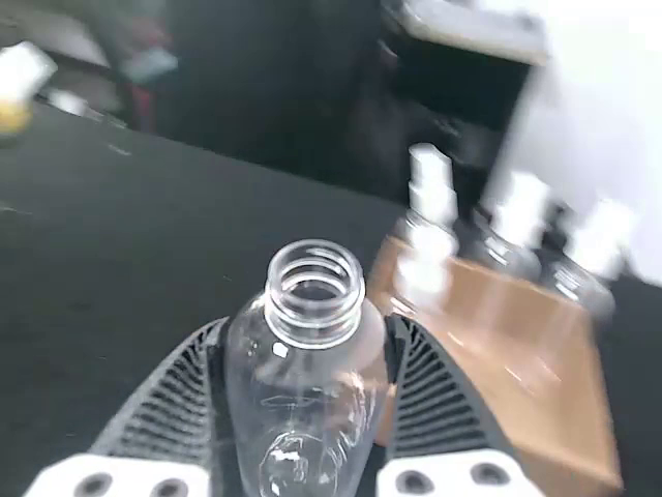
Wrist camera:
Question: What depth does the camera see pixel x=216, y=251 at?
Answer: about 39.4 cm

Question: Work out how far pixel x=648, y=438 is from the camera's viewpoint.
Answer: about 31.8 cm

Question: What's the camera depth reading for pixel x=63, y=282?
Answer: about 35.2 cm

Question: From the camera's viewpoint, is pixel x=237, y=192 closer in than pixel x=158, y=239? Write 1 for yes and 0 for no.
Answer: 0

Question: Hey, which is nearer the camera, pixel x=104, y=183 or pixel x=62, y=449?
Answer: pixel x=62, y=449

